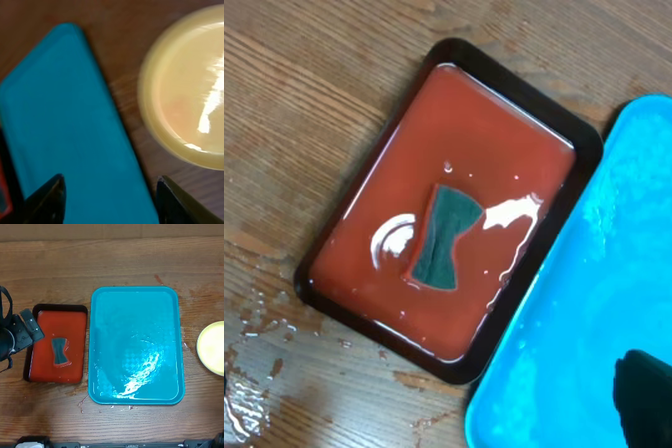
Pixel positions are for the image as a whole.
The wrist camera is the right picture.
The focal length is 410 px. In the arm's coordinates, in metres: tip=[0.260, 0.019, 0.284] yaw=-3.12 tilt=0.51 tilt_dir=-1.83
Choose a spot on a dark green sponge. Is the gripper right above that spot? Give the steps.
Dark green sponge: at (443, 237)
Where the gripper would land: (372, 270)
Error right in the picture ≈ 0.067 m
Error up in the picture ≈ 0.032 m
Picture right, in the arm's axes = (cos(yaw), sin(yaw)) = (cos(-3.12), sin(-3.12)) = (-1.000, -0.022)
Picture up, in the arm's axes = (-sin(yaw), cos(yaw)) = (0.022, -1.000)
Move = error right · picture right + error up · picture up = 0.067 · (-1.000, -0.022) + 0.032 · (0.022, -1.000) = (-0.066, -0.033) m
Goal = tip + move = (0.260, 0.019) + (-0.066, -0.033) = (0.194, -0.014) m
Distance to move = √((-0.066)² + (-0.033)²) = 0.074 m
Lined up (within 0.02 m)? 0.074 ≥ 0.02, so no
